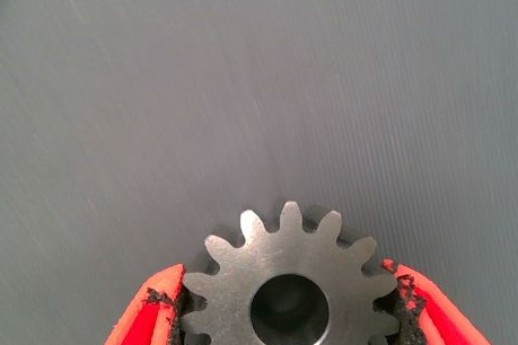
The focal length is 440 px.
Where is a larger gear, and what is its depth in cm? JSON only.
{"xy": [290, 319], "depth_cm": 9.0}
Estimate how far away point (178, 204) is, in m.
0.106
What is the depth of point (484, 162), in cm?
10.4
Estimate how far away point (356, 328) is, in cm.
7.9
